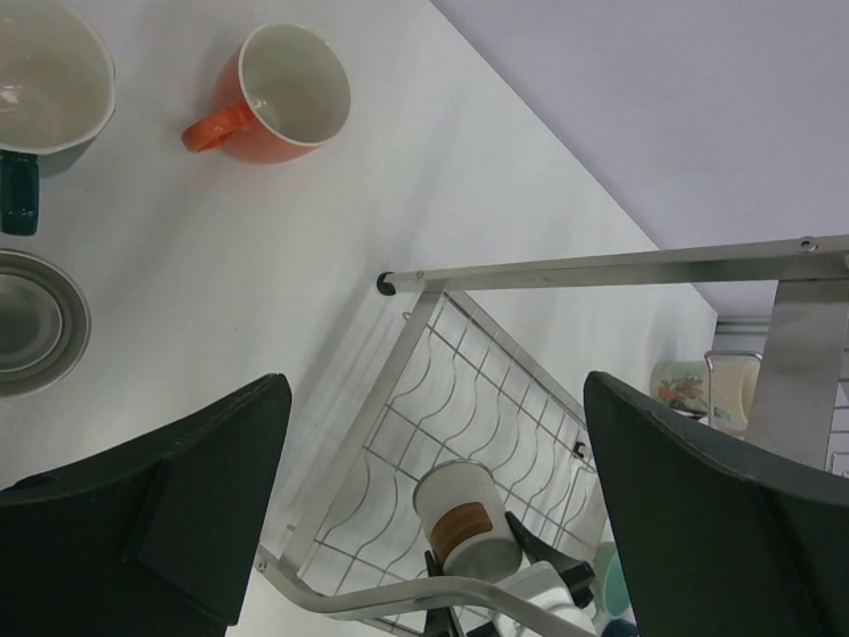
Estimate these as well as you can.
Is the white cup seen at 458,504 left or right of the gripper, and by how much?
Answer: 2.0 cm right, roughly.
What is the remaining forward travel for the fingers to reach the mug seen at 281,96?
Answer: The mug seen at 281,96: 31.6 cm.
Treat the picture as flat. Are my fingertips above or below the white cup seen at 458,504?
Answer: The fingertips appear above the white cup seen at 458,504 in the picture.
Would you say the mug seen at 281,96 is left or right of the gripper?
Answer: Looks like left.
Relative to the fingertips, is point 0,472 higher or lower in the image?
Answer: Point 0,472 is lower in the image.
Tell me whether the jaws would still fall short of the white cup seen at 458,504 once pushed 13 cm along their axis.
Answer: No
